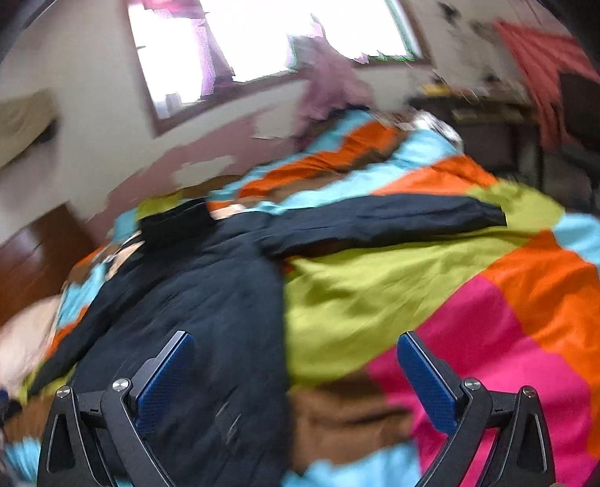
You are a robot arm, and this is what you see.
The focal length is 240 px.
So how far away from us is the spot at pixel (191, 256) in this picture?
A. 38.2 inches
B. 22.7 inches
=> B. 22.7 inches
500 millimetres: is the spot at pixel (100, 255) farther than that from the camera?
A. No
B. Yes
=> B. Yes
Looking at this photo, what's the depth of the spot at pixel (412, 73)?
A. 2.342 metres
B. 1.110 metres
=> B. 1.110 metres
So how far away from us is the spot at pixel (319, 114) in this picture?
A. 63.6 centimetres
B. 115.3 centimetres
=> B. 115.3 centimetres
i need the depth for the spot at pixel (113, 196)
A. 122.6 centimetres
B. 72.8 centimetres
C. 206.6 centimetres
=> A. 122.6 centimetres
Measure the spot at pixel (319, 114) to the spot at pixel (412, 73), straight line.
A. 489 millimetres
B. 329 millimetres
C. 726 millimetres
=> C. 726 millimetres
